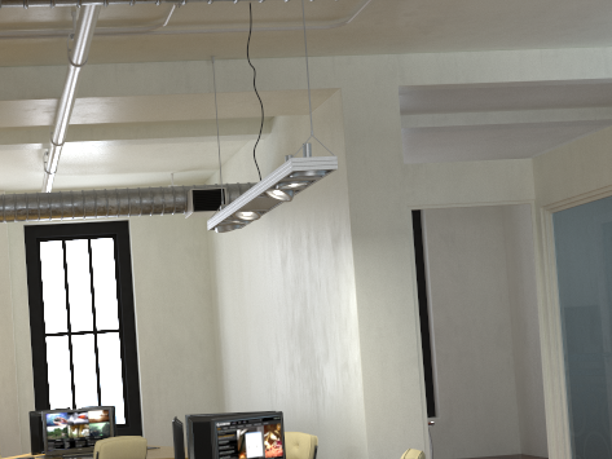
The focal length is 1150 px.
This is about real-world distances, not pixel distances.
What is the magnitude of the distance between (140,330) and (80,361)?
7.88 metres

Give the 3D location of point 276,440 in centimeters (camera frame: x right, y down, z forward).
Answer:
(-23, 164, 891)

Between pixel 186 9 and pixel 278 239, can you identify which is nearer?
pixel 186 9

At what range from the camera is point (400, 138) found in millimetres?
10890

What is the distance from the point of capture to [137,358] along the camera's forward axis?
17.0m

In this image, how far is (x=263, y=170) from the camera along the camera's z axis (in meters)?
13.8

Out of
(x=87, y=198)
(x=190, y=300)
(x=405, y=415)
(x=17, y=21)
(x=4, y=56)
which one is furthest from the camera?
(x=190, y=300)

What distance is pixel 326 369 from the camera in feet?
38.0

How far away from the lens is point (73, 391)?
16834 millimetres

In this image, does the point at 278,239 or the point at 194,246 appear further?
the point at 194,246

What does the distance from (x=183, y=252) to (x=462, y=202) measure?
279 inches

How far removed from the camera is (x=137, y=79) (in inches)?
406

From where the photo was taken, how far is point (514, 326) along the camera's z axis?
18.3m

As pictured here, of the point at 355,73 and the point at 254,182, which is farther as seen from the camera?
the point at 254,182

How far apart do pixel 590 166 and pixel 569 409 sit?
2.24 meters

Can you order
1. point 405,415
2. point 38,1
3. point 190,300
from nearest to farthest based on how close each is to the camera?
1. point 38,1
2. point 405,415
3. point 190,300

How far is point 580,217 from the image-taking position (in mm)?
10538

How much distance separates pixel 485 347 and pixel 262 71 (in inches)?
351

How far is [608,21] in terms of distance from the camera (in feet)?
34.9

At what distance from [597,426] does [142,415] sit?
321 inches

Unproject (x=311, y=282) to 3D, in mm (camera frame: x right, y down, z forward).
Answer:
(40, 552, 11987)

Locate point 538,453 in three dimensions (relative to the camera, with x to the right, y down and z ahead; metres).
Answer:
(3.44, 3.37, 17.65)

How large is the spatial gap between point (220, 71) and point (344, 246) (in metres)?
1.97
